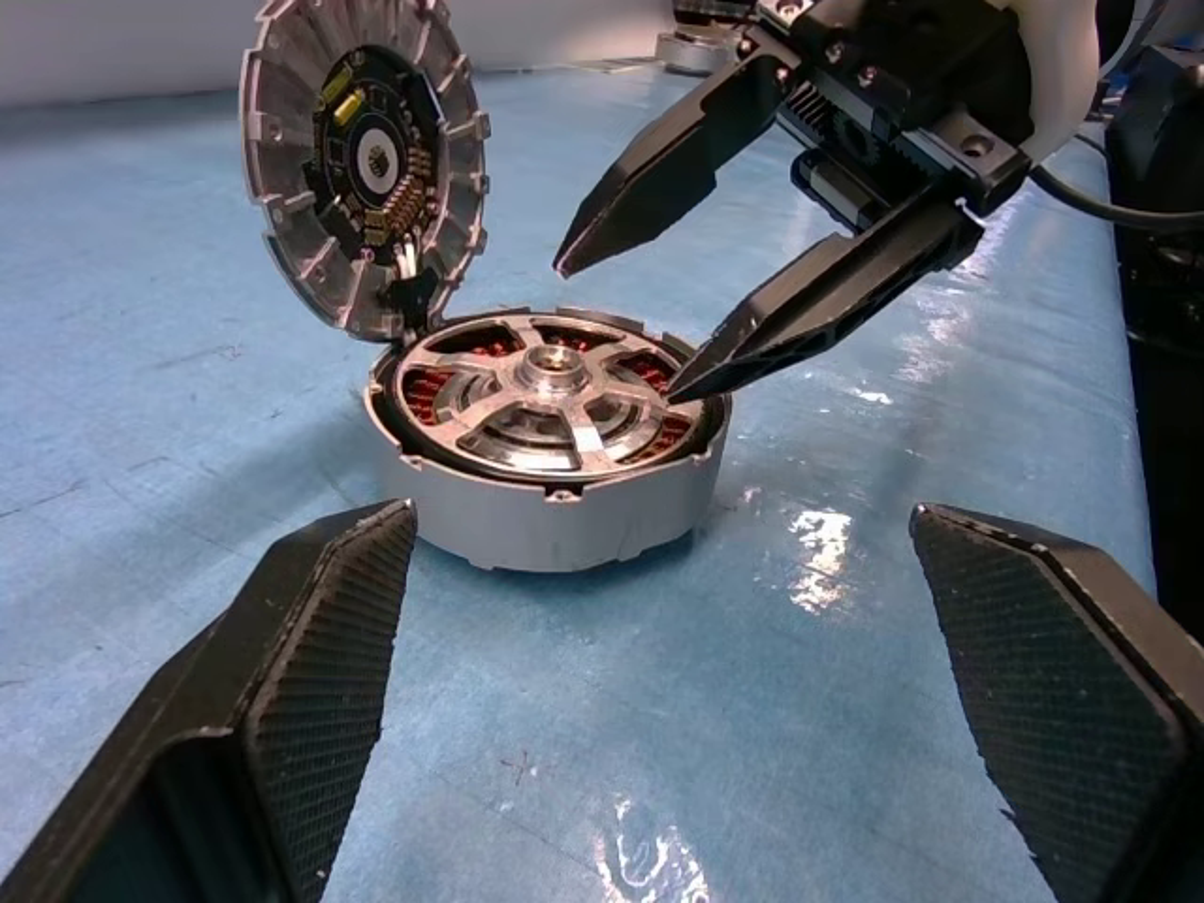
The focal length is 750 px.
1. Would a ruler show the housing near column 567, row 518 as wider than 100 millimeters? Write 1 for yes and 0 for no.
0
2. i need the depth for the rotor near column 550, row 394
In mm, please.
190 millimeters or so.
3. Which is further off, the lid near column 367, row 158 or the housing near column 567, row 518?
The lid is further away.
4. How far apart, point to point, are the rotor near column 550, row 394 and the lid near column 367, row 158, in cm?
roughly 7.4 centimeters
